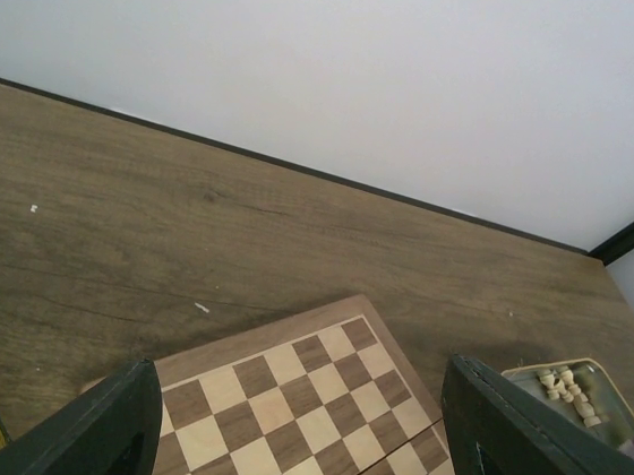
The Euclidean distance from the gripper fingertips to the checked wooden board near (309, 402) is 30.3 centimeters.
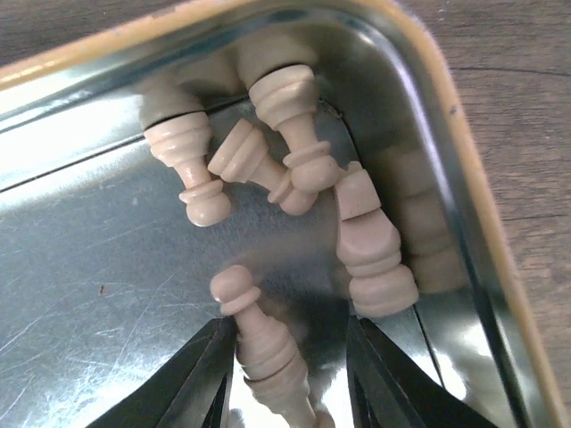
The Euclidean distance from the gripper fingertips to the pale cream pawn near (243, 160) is 5.0 centimeters.
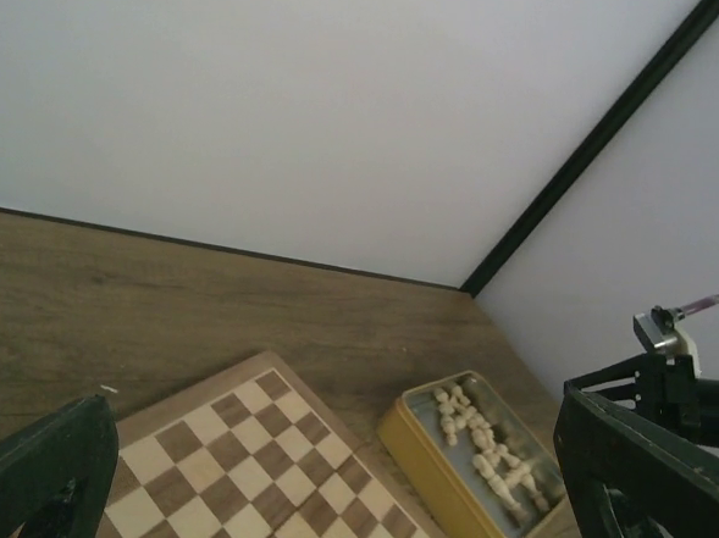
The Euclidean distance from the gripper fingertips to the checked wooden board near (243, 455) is 35.9 centimeters.
